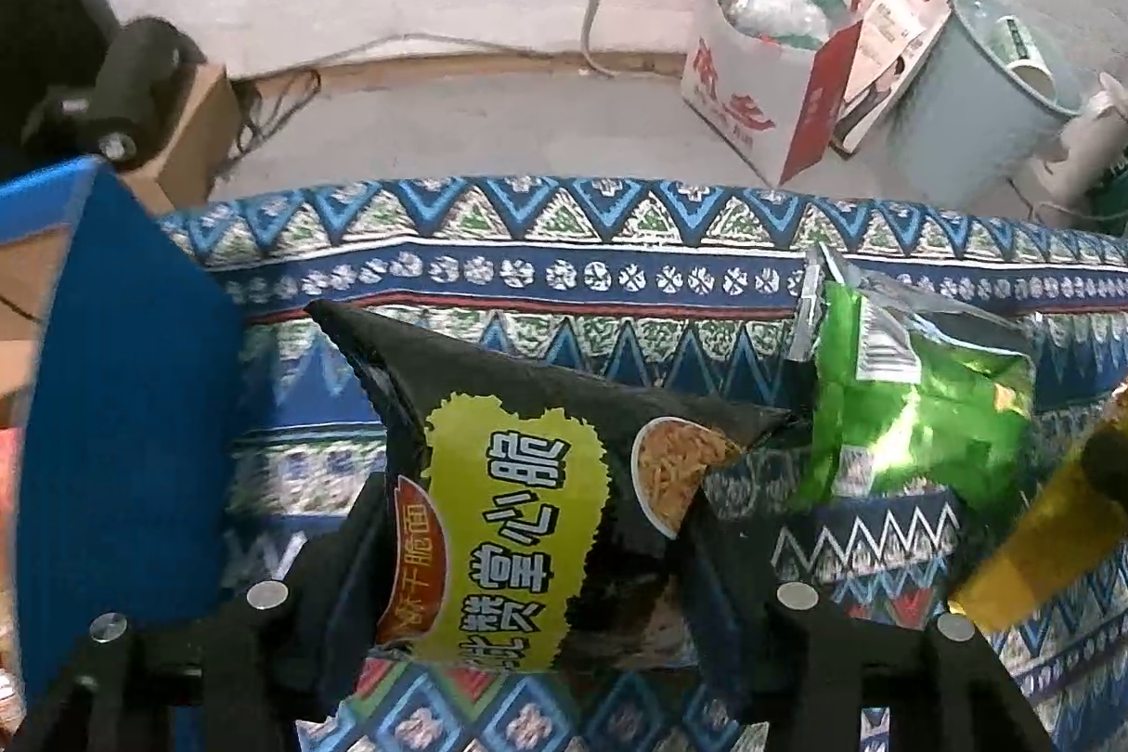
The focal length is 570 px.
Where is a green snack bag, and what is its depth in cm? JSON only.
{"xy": [921, 379], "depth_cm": 15.8}
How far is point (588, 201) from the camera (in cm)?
22.2
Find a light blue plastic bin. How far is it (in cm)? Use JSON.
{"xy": [967, 123], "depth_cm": 55.3}
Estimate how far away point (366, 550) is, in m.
0.09
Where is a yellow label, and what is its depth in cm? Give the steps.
Location: (519, 492)
Opposite edges: (439, 528), (592, 542)
Apparent size = √((592 − 439)² + (542 − 528)²) = 154 px
True size ≈ 2.5 cm
Depth = focal length × true size / apparent size = 570 × 2.5 / 154 = 9.3 cm
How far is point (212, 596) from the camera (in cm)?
17.1
